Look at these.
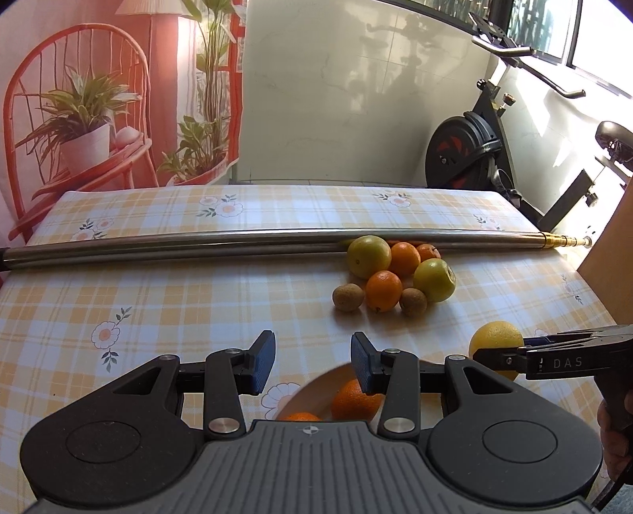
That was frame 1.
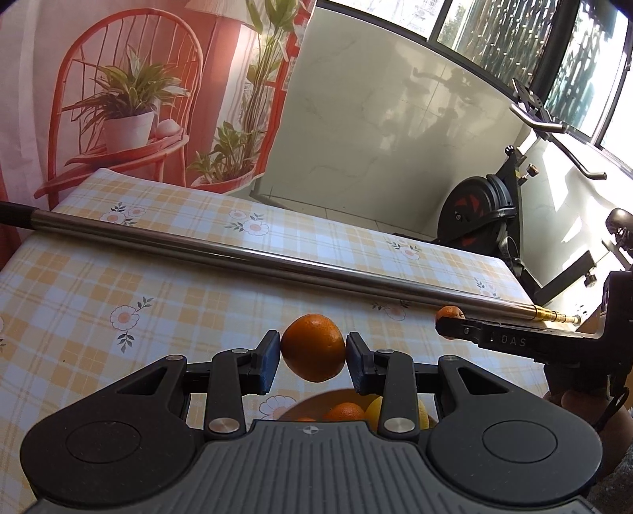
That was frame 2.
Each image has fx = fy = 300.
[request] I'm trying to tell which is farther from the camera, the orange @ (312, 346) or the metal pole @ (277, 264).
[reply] metal pole
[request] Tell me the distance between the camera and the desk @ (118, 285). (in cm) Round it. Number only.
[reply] 27
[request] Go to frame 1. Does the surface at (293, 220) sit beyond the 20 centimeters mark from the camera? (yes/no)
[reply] Yes.
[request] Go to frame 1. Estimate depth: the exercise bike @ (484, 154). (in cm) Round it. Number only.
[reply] 102
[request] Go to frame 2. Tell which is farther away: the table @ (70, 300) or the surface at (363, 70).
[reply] surface at (363, 70)
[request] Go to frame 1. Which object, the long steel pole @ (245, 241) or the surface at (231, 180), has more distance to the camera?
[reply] surface at (231, 180)
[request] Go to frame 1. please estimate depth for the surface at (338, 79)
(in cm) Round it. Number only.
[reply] 120
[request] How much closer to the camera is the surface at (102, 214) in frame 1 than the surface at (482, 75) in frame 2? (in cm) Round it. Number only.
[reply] 82
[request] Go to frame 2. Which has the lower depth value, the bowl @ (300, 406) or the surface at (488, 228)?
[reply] bowl @ (300, 406)
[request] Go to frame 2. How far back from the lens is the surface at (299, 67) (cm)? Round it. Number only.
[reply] 111
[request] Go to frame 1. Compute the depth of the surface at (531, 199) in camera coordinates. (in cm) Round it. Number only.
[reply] 107
